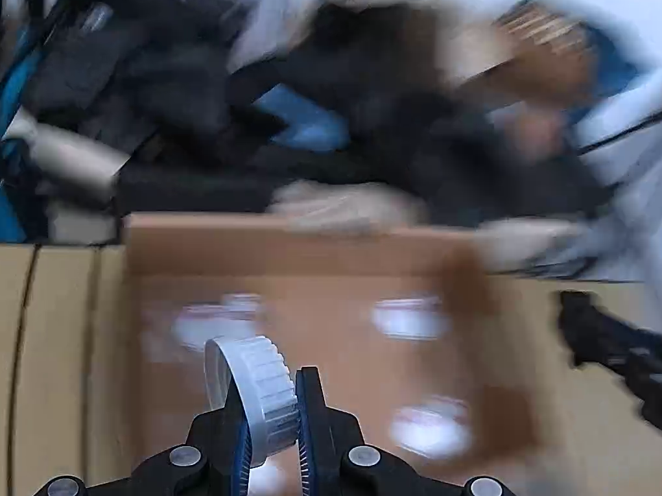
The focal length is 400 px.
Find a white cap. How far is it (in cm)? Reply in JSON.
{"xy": [252, 363], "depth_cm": 10.8}
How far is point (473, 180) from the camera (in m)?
0.369
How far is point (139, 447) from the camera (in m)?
0.242
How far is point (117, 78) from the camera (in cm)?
34.1
